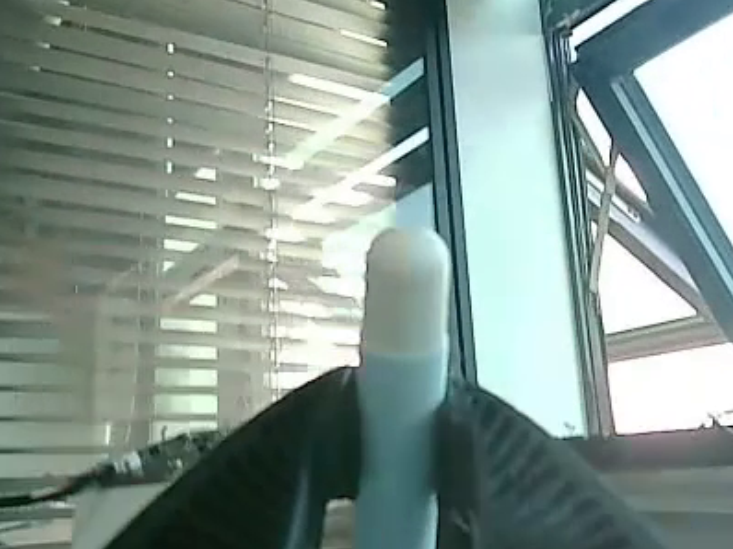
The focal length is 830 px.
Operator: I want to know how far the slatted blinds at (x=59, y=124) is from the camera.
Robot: 656 mm
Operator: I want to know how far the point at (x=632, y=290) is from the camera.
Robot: 1124 mm
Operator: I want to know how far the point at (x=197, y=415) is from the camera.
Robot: 653 mm
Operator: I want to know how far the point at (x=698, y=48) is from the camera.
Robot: 824 mm
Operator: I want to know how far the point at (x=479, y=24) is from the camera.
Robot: 843 mm
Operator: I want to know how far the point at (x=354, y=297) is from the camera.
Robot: 734 mm
